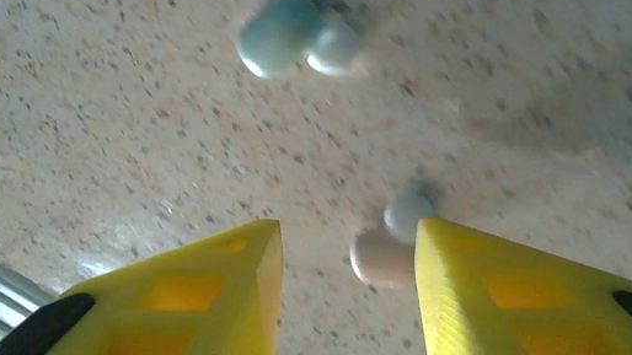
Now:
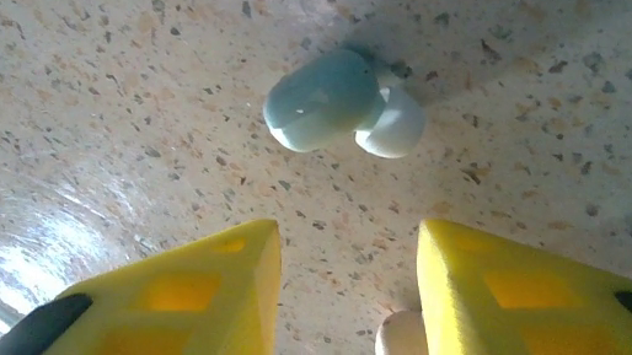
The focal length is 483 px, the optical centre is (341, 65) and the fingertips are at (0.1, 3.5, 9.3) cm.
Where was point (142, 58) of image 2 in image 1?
[148, 30]
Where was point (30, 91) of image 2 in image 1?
[64, 75]
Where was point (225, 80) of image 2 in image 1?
[213, 37]
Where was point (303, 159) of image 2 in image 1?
[278, 98]
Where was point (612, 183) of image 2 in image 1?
[511, 78]
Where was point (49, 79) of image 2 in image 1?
[79, 61]
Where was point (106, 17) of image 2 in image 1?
[120, 0]
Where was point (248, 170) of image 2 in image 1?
[238, 116]
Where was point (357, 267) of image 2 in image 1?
[333, 193]
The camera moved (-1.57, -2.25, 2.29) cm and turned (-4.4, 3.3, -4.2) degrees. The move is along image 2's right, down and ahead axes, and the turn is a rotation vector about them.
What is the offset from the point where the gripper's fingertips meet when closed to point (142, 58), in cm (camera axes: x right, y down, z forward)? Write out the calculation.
Match in image 1: (148, 30)
Lens distortion: small
Without the rotation = (148, 30) rotated by (4.4, -3.3, 4.2) degrees = (117, -25)
Shift in y = -25 − 58 = -83 px
Pixels from centre = -25 − 65 = -90 px
Depth = (focal length × move down − pixels from centre × move ahead) / shift = (483 × (-2.25) − (-90) × 2.29) / (-83) = (-1086.75 − (-206.1)) / (-83) = -880.65 / (-83) = 10.6 cm
Right of the camera = (x − centre x) × depth / focal length = (142 − 341) × 10.6 / 483 = -4.4 cm
Down from the camera = (y − centre y) × depth / focal length = (58 − 65) × 10.6 / 483 = -0.2 cm
Offset = (right, down, depth) − fingertips = (-4.4, -0.2, 10.6) − (0.1, 3.5, 9.3) = (-4.5, -3.7, 1.3) cm
Would the fingertips close on that exact spot? no
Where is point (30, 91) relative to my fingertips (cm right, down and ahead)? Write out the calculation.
Match in image 1: (64, 75)
Lens distortion: small
Without the rotation = (64, 75) rotated by (4.4, -3.3, 4.2) degrees = (26, 15)
Shift in y = 15 − 91 = -76 px
Pixels from centre = 15 − 65 = -50 px
Depth = (focal length × move down − pixels from centre × move ahead) / shift = (483 × (-2.25) − (-50) × 2.29) / (-76) = (-1086.75 − (-114.5)) / (-76) = -972.25 / (-76) = 12.8 cm
Right of the camera = (x − centre x) × depth / focal length = (30 − 341) × 12.8 / 483 = -8.2 cm
Down from the camera = (y − centre y) × depth / focal length = (91 − 65) × 12.8 / 483 = 0.7 cm
Offset = (right, down, depth) − fingertips = (-8.2, 0.7, 12.8) − (0.1, 3.5, 9.3) = (-8.3, -2.8, 3.5) cm
Would the fingertips close on that exact spot? no
